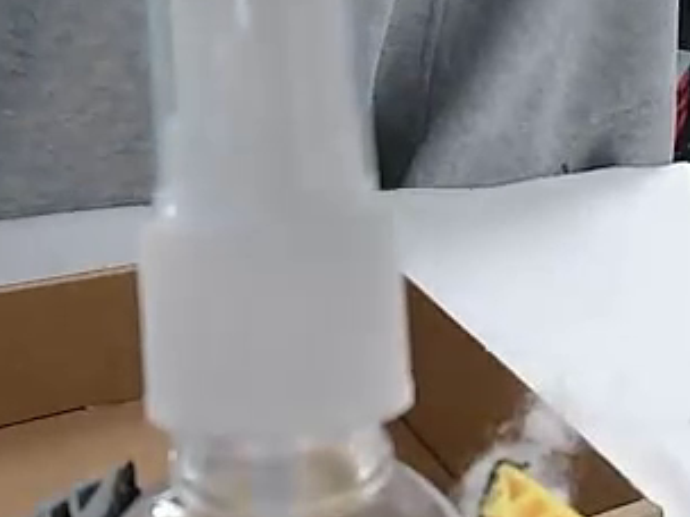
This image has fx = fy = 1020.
The depth of point (219,216) is 3.6 in.
Of point (39,143) and point (536,184), nearest the camera position is point (39,143).
From the look of it, point (298,447) is 3.8 in from the camera.
The distance from the camera to point (296,3) comes out to 3.5 in.
A straight line from point (39,143) to point (536,184) would be 10.2 in long.
Point (332,225) is at a depth of 3.6 in.
